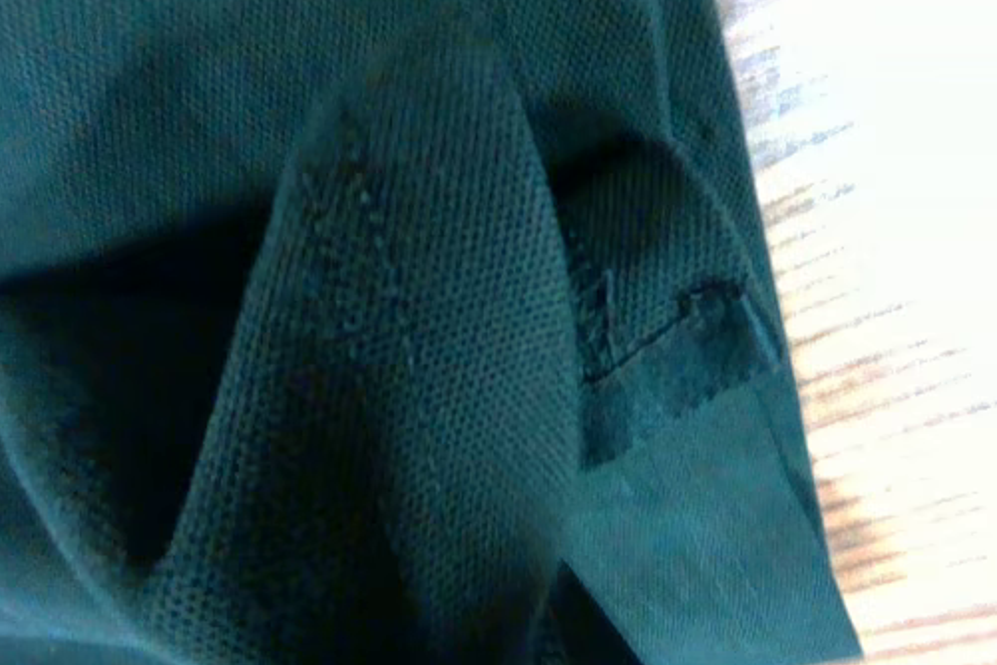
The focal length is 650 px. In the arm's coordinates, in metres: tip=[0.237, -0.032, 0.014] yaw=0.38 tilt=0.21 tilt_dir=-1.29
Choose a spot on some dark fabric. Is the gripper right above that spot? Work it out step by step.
Dark fabric: pixel (315, 273)
Spot straight below the gripper: (490, 450)
Error right in the image ≈ -0.018 m
Error up in the image ≈ 0.049 m
Image right, in the arm's axes = (cos(yaw), sin(yaw)) = (cos(0.38), sin(0.38)) = (0.929, 0.371)
Image up, in the arm's axes = (-sin(yaw), cos(yaw)) = (-0.371, 0.929)
Move = error right * image right + error up * image up = -0.018 * (0.929, 0.371) + 0.049 * (-0.371, 0.929) = (-0.035, 0.039) m
Goal = tip + move = (0.237, -0.032) + (-0.035, 0.039) = (0.202, 0.007) m
Distance to move = sqrt((-0.035)^2 + 0.039^2) = 0.052 m
Lined up (within 0.02 m)? 0.052 >= 0.02, so no
